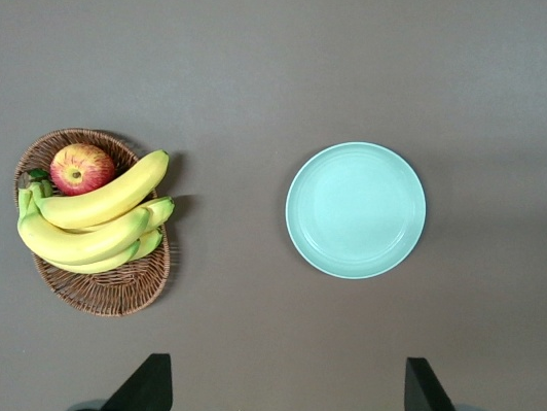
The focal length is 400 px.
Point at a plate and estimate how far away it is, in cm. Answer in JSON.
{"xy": [355, 204], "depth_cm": 58.7}
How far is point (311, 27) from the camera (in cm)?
53.0
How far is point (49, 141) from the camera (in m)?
0.54
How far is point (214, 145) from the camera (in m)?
0.57
